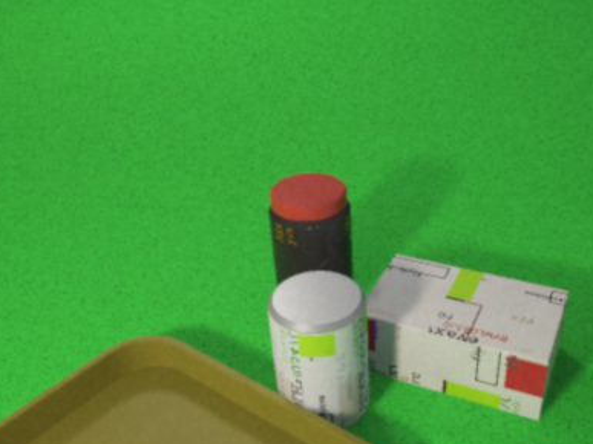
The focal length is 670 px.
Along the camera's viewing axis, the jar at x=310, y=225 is 592 mm out.
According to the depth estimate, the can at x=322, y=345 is 474 mm from the camera.
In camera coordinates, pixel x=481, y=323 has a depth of 530 mm.
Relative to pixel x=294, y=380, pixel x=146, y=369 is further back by 102 mm.
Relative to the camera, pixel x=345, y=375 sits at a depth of 495 mm.
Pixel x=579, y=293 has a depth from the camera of 652 mm.
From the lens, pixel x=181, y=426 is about 540 mm away.
